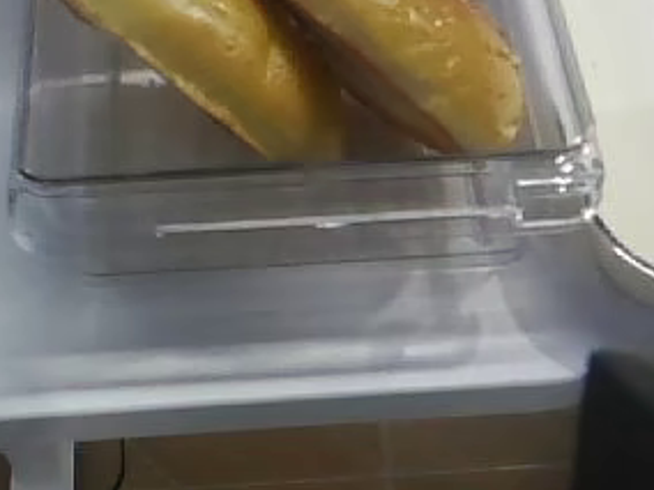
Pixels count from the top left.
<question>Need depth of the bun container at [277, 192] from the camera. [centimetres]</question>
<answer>25.1 cm</answer>
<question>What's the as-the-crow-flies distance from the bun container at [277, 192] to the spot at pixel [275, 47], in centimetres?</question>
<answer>3.3 cm</answer>
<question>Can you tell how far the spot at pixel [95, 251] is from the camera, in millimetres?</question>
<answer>255 mm</answer>
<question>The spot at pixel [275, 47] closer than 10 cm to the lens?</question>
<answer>No</answer>
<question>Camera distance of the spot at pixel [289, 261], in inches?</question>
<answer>10.7 in</answer>
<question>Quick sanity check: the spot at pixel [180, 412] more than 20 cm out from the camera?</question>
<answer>Yes</answer>
